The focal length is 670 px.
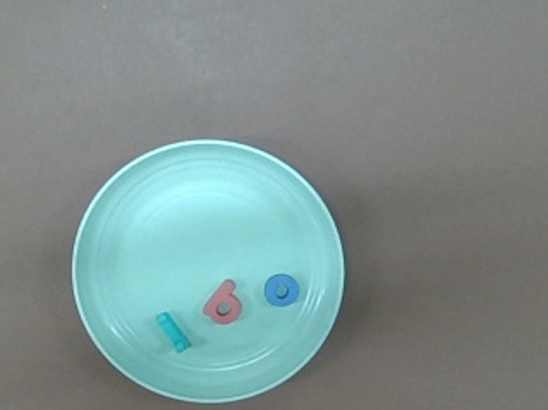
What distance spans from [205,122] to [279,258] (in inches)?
4.50

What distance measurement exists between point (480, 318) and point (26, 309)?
35.3cm

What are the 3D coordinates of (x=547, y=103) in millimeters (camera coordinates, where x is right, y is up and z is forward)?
(194, 71, 505)

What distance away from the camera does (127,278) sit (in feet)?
1.63

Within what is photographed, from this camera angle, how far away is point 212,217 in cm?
49.6

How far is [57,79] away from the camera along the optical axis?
47.9cm

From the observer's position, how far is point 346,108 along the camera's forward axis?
496 millimetres

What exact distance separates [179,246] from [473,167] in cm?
22.4

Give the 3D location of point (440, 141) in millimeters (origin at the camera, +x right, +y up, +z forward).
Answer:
(120, 45, 504)

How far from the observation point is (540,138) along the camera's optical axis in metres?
0.51

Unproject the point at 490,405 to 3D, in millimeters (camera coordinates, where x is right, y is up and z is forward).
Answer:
(172, -161, 535)

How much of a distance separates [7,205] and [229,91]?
0.19 metres

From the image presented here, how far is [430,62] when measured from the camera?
0.50 metres

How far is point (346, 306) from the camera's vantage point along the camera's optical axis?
516 mm

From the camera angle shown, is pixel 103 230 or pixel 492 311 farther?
pixel 492 311

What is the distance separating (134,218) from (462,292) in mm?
256

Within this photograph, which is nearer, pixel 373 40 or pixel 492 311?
pixel 373 40

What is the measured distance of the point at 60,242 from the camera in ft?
1.62

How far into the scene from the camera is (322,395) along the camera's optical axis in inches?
20.69

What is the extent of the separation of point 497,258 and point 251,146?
0.20 m

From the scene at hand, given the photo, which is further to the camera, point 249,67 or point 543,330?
point 543,330
